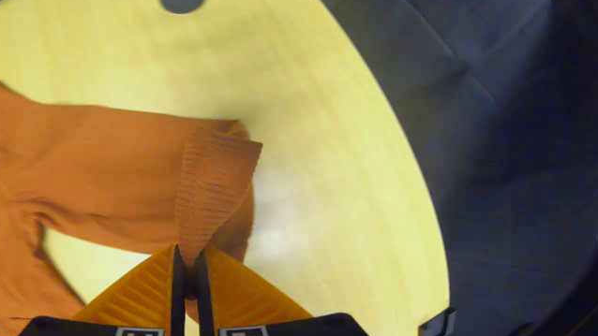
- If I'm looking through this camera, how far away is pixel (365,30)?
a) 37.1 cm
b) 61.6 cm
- b
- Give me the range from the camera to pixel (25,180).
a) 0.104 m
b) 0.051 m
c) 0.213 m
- c
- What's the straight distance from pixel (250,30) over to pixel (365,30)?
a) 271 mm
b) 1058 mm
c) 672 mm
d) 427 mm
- d
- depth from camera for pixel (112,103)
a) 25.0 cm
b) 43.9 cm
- a
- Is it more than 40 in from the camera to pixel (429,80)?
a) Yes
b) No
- b
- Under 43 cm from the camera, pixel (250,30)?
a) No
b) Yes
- b
